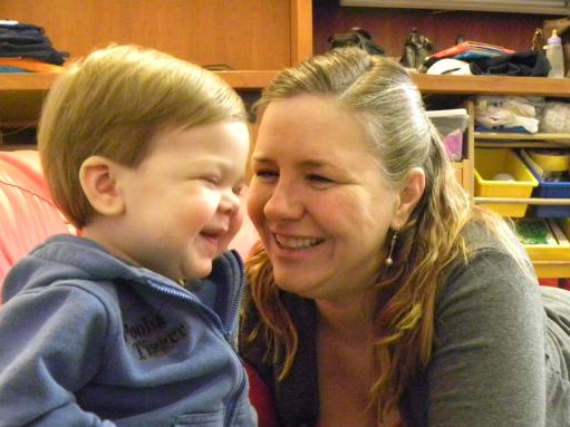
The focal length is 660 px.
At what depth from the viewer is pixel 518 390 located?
868mm

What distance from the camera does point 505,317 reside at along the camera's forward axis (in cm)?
90

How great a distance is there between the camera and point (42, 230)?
108 cm

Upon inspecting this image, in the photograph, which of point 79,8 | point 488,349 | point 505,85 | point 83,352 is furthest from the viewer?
point 79,8

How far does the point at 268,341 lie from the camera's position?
1144mm

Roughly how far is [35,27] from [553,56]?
161 cm

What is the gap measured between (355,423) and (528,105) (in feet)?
4.27

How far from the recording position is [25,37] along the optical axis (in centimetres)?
180

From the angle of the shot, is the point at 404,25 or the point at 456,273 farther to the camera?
the point at 404,25

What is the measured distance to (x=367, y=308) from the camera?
3.51 feet

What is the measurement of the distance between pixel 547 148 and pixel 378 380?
1435 mm

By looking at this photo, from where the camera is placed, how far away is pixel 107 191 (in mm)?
713

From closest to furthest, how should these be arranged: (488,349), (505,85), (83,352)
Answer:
(83,352)
(488,349)
(505,85)

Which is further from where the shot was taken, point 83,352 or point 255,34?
point 255,34

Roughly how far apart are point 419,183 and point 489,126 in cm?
113

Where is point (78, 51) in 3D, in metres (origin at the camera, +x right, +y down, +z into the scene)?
(-0.72, -0.56, 2.31)

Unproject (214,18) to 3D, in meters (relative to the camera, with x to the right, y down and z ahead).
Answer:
(-0.25, -0.69, 2.34)

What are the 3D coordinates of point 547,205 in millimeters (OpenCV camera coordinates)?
(826, -25, 2041)

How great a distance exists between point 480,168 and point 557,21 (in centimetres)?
60

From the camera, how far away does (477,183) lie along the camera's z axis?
6.68ft

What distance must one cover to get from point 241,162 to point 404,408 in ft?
1.65

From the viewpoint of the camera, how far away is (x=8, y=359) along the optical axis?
601mm

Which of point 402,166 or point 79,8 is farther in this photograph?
point 79,8
